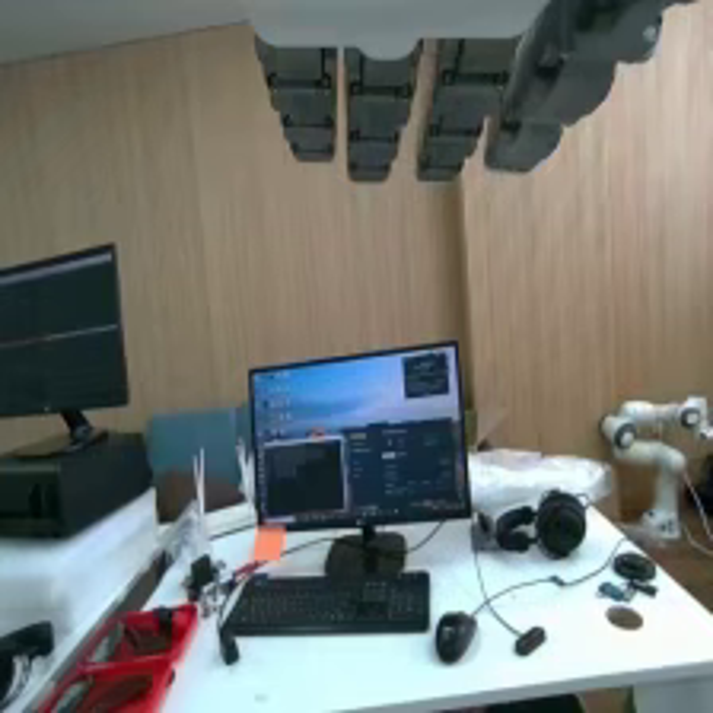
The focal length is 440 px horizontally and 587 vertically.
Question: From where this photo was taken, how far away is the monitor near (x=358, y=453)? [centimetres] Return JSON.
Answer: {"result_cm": 110.0}

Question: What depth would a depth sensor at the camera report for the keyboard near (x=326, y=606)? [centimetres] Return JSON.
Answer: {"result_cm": 94.7}

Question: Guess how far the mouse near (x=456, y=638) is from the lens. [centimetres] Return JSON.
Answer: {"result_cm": 79.4}

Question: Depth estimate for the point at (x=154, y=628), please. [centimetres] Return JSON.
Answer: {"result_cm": 94.9}

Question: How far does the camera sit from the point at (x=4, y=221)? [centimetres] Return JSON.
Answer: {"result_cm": 269.5}

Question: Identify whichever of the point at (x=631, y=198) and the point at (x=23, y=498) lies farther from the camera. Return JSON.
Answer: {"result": "point at (x=631, y=198)"}

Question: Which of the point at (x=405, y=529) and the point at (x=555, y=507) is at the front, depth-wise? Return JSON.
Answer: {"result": "point at (x=555, y=507)"}

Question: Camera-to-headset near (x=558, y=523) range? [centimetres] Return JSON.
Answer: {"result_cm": 102.0}

